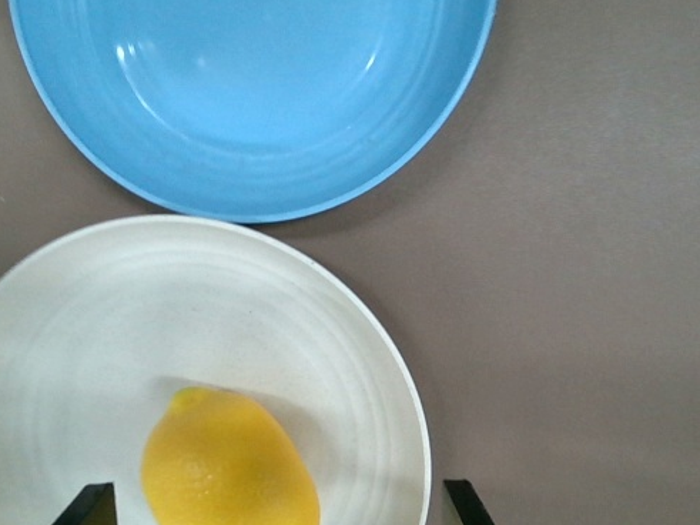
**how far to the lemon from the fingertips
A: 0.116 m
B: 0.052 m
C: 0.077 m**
B

